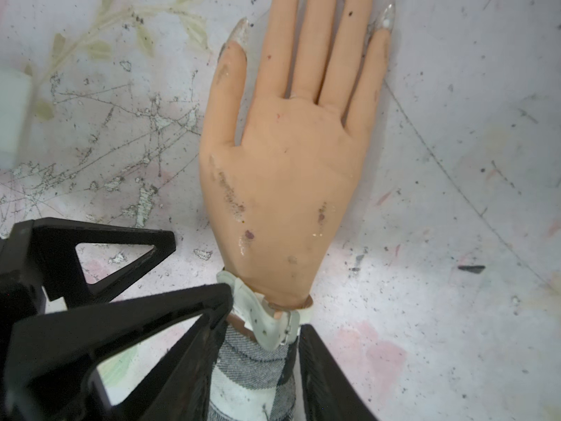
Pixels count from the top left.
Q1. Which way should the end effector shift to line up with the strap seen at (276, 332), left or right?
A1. Right

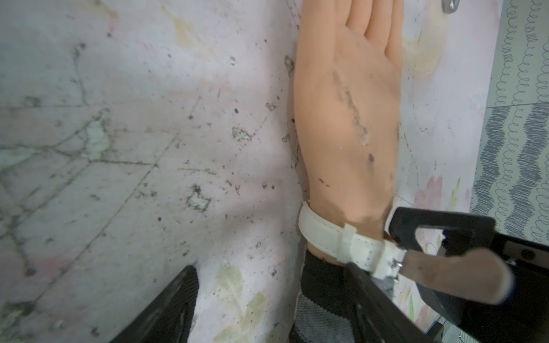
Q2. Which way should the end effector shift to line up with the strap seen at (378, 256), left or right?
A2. Right

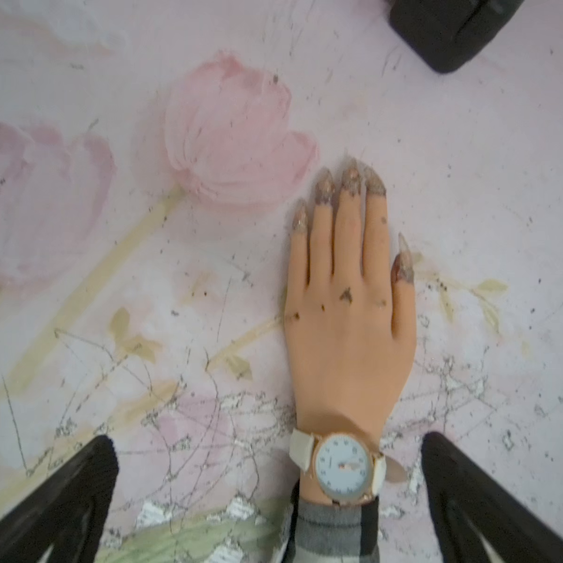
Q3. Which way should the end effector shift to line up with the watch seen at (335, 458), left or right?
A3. Right

